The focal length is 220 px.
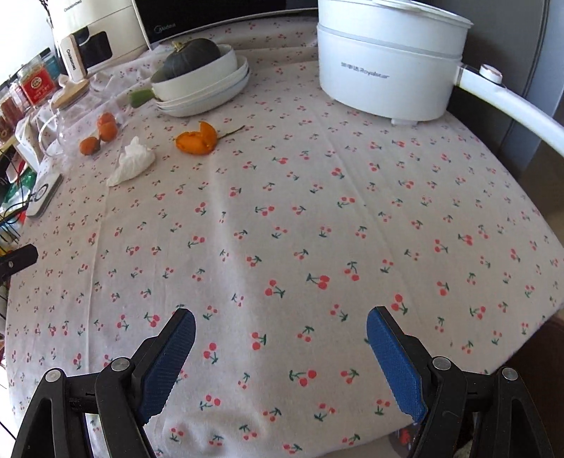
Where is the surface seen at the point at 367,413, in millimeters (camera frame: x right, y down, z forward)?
(58, 119, 137)

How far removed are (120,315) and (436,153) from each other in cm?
40.9

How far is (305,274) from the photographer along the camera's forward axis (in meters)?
0.201

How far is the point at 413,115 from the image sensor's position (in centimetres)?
29.3

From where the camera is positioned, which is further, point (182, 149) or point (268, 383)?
point (182, 149)

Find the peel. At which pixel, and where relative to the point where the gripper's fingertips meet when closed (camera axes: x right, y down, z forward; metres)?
(196, 141), offset (-0.110, -0.159, 0.170)

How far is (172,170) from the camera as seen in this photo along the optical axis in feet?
0.996

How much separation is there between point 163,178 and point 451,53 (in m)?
0.414

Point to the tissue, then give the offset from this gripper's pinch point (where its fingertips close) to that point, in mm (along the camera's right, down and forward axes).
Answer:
(132, 162), offset (-200, -136, 161)

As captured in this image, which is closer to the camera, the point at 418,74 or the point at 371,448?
the point at 371,448

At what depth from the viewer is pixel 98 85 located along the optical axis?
373mm

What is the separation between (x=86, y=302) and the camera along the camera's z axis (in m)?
0.213

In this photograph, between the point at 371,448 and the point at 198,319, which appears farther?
the point at 198,319

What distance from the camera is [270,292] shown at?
195 millimetres

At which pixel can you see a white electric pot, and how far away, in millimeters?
(388, 60), 236 millimeters

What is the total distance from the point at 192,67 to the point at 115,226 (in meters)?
0.264

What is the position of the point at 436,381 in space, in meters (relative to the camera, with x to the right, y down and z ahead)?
(0.048, 0.045, 0.060)

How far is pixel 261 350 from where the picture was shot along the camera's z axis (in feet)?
0.560

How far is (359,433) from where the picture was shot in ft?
0.426

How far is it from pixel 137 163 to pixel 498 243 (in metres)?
0.442
